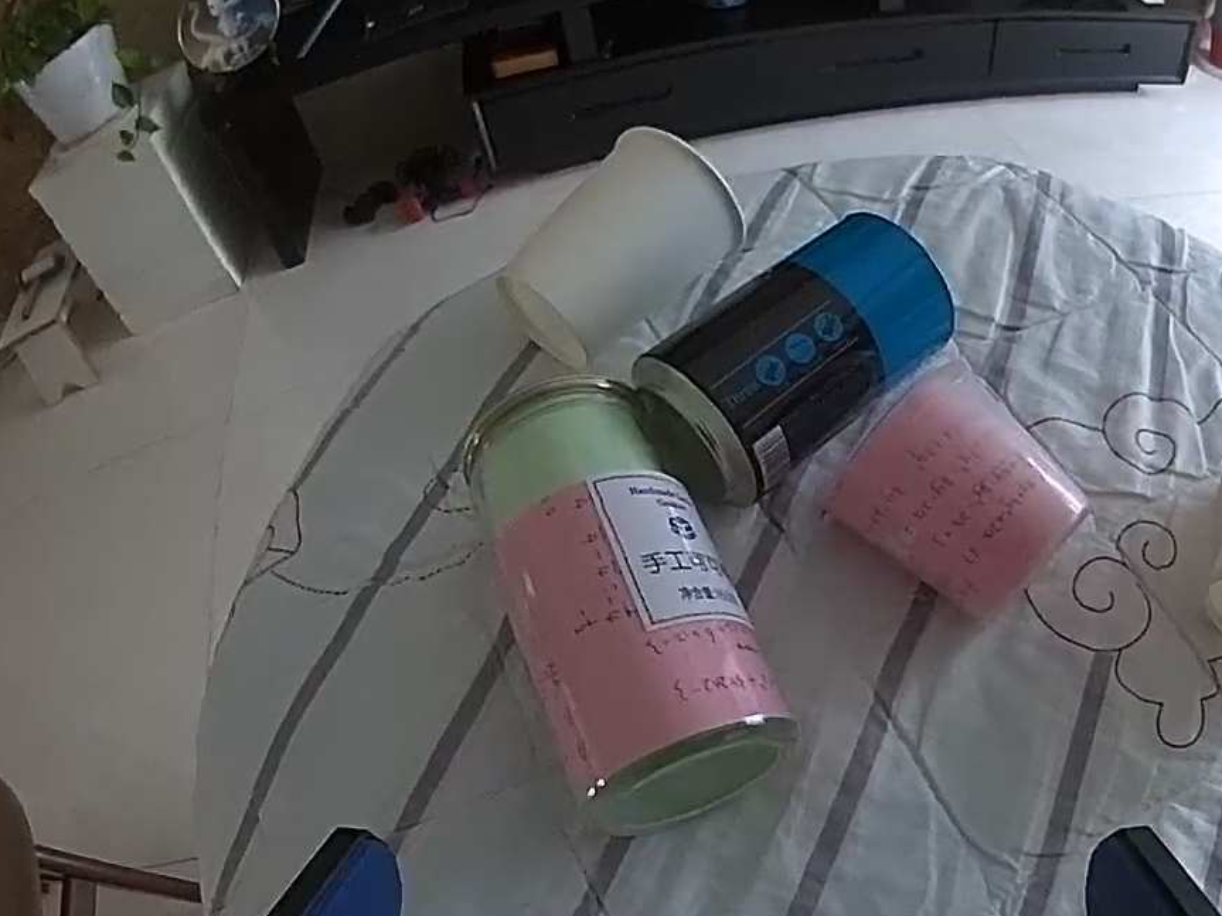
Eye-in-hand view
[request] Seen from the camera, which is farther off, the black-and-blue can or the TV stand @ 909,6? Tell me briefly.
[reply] Looks like the TV stand.
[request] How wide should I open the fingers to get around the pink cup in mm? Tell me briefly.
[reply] Looks like 67 mm.
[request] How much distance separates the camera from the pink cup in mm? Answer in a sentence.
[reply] That's 260 mm.
